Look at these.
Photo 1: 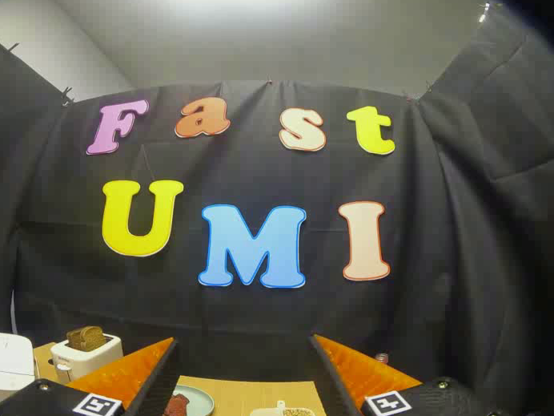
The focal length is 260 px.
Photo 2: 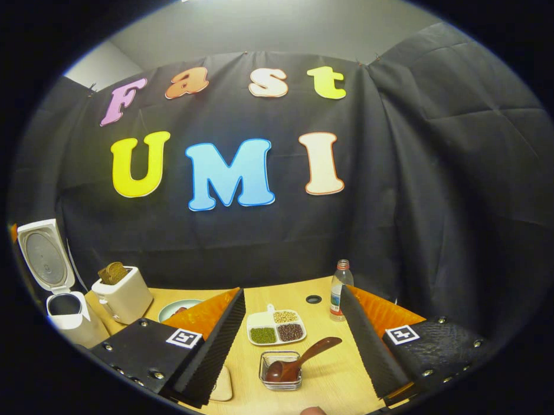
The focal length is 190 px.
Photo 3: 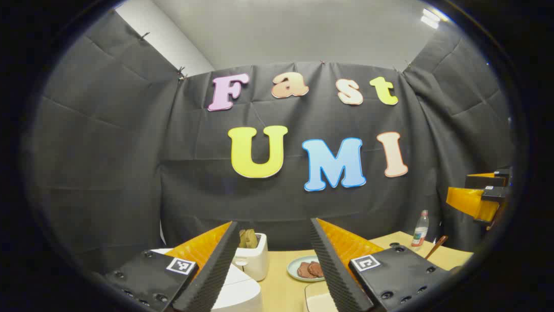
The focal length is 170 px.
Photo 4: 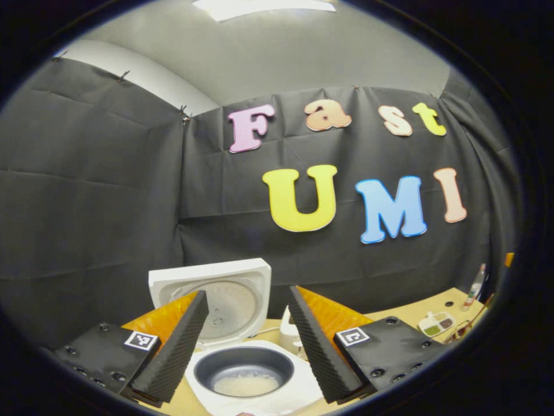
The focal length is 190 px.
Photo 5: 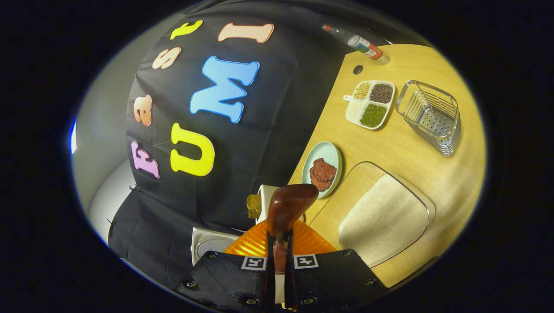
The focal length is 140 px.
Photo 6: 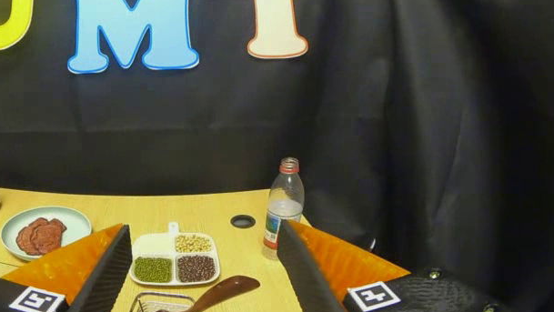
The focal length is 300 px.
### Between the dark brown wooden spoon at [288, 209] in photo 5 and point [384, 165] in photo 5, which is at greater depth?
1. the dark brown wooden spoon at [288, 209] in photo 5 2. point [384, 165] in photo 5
2.

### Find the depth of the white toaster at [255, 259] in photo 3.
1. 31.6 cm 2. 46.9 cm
2.

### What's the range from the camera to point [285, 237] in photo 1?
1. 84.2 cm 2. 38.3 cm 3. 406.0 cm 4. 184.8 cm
1.

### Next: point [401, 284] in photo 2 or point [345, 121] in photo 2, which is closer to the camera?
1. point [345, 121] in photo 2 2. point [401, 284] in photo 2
2.

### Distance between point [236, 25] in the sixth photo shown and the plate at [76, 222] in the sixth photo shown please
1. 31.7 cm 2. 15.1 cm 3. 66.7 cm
3.

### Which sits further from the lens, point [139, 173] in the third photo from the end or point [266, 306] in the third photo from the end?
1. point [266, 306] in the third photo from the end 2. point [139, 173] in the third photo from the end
2.

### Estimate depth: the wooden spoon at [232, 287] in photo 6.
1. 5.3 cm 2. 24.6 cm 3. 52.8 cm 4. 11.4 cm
2.

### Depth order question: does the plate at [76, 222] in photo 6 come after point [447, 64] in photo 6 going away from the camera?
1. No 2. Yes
1.

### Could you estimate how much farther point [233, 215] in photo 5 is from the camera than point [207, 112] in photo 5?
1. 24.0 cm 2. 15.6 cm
1.

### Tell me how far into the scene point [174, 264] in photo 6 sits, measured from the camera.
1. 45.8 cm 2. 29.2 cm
1.

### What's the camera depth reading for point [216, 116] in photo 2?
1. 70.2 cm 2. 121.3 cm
1.

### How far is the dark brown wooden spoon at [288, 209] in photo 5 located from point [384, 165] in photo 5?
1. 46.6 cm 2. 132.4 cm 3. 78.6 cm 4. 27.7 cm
4.

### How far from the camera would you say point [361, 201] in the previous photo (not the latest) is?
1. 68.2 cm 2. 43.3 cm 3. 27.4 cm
3.

